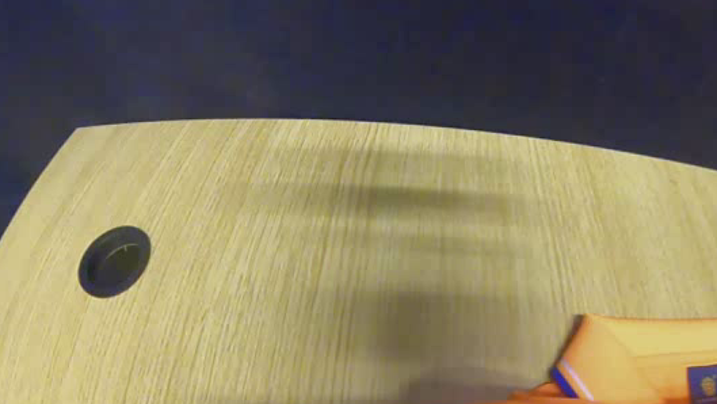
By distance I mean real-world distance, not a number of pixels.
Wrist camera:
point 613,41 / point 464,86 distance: 11.3 cm
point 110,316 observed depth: 24.8 cm
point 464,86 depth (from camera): 30.2 cm
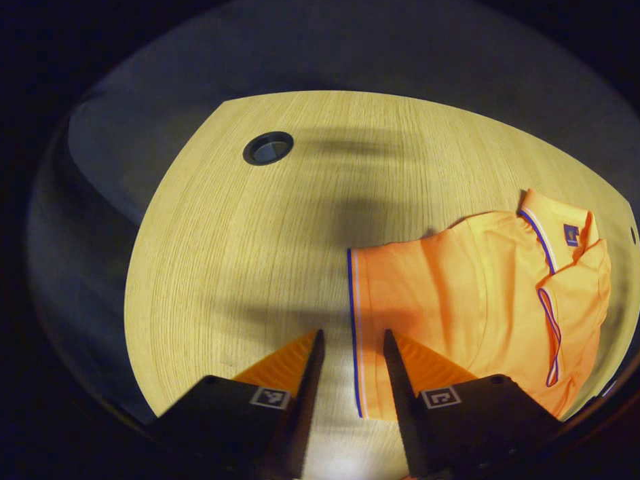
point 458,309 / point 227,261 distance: 19.4 cm
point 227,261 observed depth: 17.5 cm
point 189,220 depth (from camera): 19.8 cm
